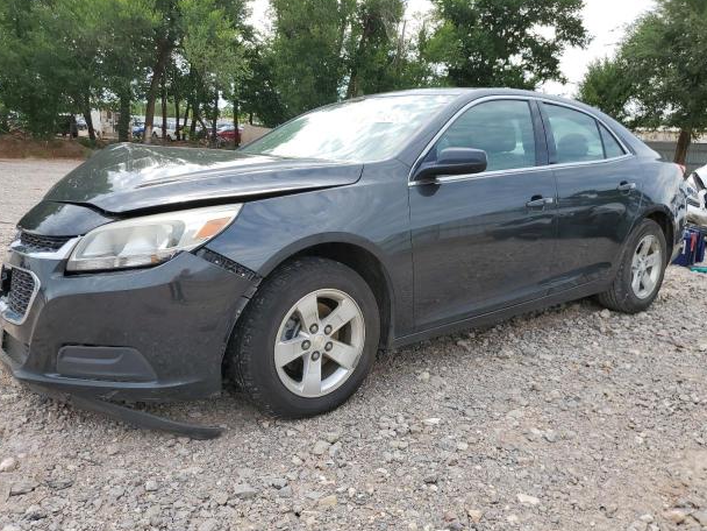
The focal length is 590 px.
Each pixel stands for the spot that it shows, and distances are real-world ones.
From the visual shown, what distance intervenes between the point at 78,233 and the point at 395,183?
1.41 meters

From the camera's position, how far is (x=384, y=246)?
2.75 meters

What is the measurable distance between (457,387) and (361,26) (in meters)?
29.0

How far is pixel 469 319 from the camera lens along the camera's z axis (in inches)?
127

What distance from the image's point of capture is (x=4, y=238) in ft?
21.5

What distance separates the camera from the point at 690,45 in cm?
2305

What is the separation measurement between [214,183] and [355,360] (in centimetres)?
103

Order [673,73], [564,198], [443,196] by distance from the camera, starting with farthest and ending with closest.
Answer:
[673,73]
[564,198]
[443,196]

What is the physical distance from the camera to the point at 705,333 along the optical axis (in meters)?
4.12

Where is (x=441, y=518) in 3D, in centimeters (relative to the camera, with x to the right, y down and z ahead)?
(31, 90, 211)

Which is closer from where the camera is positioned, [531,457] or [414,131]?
[531,457]

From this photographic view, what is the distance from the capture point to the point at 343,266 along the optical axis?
268 cm

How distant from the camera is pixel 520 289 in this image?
3.48 metres

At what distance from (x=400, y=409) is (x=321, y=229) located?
99cm

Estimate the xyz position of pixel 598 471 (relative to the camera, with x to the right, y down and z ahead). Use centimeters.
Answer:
(100, 84, 242)

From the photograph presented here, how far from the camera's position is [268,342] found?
245 centimetres

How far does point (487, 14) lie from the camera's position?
3351cm

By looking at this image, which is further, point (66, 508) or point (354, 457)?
point (354, 457)

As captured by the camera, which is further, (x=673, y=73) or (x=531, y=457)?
(x=673, y=73)

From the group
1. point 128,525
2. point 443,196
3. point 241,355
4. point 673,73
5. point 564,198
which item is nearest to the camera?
point 128,525

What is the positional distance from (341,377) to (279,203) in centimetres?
87

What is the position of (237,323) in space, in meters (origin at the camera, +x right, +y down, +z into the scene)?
(-0.48, 0.24, 2.46)

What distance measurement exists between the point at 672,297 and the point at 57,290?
4.77 meters
